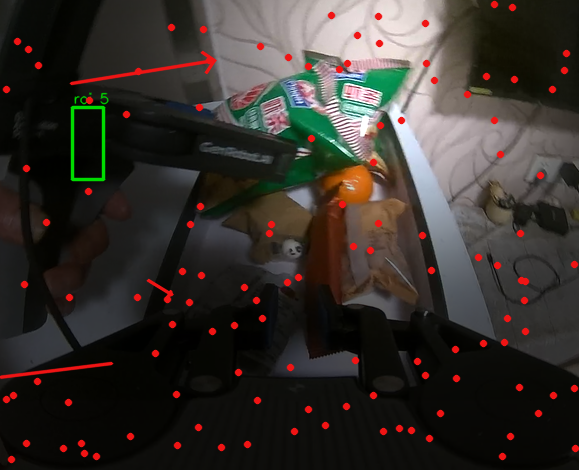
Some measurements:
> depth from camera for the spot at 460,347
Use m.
The distance between the lens and the spot at 460,347 is 0.072 metres.
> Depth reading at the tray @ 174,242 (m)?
The distance from the camera to the tray @ 174,242 is 0.210 metres.
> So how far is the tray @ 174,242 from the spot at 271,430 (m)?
The vector from the tray @ 174,242 to the spot at 271,430 has a length of 0.185 metres.
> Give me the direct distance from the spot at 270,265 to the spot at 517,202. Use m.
The spot at 270,265 and the spot at 517,202 sit about 0.803 metres from each other.
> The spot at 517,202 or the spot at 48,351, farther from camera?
Of the spot at 517,202 and the spot at 48,351, the one farther from the camera is the spot at 517,202.
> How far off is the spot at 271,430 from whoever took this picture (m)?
The distance from the camera to the spot at 271,430 comes out to 0.045 metres.
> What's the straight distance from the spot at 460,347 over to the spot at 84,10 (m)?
The segment joining the spot at 460,347 and the spot at 84,10 has a length of 0.162 metres.
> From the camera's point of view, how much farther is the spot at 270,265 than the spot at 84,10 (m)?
With the spot at 84,10 set to zero depth, the spot at 270,265 sits at 0.159 metres.
